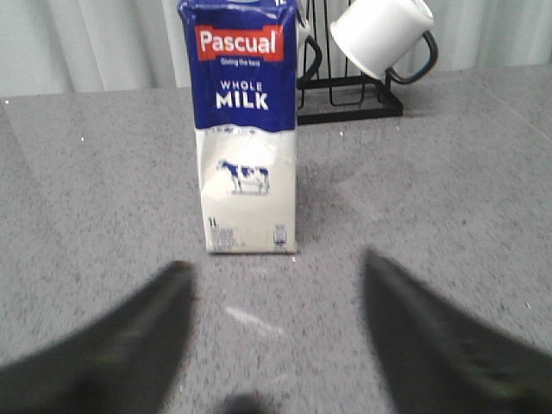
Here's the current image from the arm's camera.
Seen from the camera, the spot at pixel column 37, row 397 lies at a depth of 0.065 metres.
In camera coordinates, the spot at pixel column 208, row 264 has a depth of 0.344 metres.
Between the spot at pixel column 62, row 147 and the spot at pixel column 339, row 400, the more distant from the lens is the spot at pixel column 62, row 147.
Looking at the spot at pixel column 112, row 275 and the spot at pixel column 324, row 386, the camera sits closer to the spot at pixel column 324, row 386.
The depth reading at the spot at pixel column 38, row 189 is 0.454 metres.
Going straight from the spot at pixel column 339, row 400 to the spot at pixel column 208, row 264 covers 0.148 metres.
